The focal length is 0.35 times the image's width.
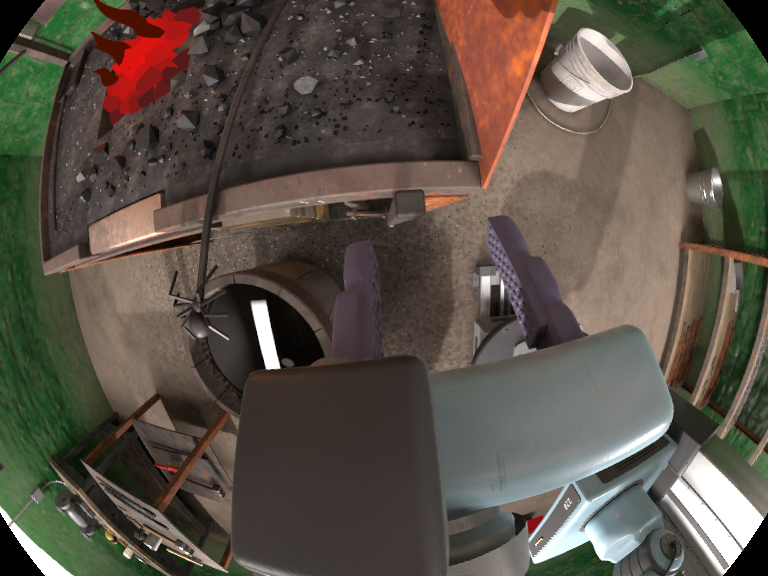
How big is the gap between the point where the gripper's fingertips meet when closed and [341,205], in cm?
93.9

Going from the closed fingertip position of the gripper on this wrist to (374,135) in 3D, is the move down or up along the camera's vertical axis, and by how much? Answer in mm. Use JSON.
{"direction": "up", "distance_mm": 148}

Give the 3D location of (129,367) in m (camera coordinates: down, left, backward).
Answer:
(0.547, 1.751, -1.193)

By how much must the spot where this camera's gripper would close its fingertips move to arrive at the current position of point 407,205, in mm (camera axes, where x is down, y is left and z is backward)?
(-19, -13, 10)

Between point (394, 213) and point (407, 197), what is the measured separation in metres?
0.017

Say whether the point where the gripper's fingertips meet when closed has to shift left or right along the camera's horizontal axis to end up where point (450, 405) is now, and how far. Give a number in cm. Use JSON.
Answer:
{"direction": "right", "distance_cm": 1.7}

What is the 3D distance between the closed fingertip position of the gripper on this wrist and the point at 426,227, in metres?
0.934

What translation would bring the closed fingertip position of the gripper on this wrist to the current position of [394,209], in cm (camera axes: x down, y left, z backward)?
(-2.0, -0.8, -0.2)

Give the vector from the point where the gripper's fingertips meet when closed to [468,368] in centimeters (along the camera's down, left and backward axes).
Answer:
(3.4, -2.3, 6.1)

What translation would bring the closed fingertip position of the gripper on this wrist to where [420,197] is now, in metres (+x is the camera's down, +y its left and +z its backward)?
(-0.022, -0.019, 0.010)

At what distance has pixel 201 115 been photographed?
242 millimetres

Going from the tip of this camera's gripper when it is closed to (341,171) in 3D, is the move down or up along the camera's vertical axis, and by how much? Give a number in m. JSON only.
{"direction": "up", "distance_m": 0.096}

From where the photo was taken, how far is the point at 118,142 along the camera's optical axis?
0.239 m

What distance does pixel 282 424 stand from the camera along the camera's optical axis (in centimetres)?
3.4

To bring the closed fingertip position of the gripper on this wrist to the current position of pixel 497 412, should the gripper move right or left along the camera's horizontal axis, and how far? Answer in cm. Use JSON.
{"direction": "right", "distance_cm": 2.6}

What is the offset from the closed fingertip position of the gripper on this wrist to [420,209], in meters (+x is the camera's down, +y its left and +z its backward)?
(-0.017, -0.019, 0.009)

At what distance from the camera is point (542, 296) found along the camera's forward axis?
0.075 meters

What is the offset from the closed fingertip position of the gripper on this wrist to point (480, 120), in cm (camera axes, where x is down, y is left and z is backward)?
(-14.0, -9.3, -8.7)
